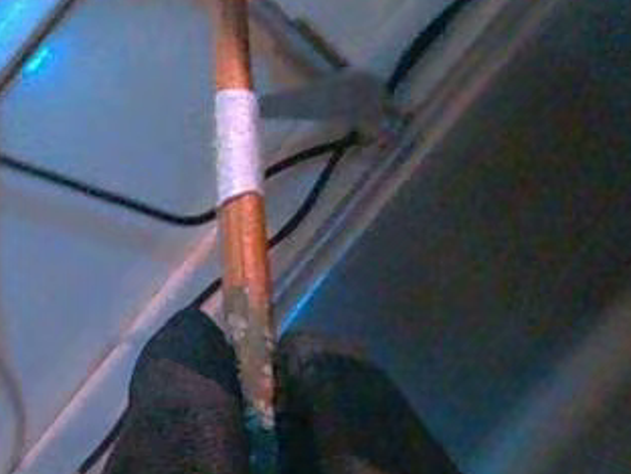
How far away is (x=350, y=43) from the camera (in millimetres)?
562

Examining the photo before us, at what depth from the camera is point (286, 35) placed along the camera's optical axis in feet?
1.60

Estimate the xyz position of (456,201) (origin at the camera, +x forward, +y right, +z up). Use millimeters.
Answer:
(491, 79, 19)

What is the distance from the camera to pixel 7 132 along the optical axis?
48.8 centimetres

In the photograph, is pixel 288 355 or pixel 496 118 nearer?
pixel 288 355

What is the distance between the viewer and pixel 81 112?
500 mm

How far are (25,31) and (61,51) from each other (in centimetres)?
2.5

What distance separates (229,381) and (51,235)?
1.488 feet

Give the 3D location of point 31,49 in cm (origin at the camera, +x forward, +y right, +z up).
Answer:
(48.5, -17.2, 11.4)

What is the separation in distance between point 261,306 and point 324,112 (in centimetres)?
38.3

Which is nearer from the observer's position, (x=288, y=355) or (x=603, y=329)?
(x=288, y=355)

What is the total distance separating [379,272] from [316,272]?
0.04 metres

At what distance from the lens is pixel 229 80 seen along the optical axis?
0.385ft

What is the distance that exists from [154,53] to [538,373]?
0.30m

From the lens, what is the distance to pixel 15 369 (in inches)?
20.05

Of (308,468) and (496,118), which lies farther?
(496,118)

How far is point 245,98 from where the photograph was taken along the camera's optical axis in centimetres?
11.7

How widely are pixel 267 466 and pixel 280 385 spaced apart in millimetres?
11

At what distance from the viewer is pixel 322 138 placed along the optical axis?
0.53m

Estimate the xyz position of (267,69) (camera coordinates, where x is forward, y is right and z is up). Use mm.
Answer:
(522, -31, 104)

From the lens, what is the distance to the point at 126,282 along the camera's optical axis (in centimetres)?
52.7
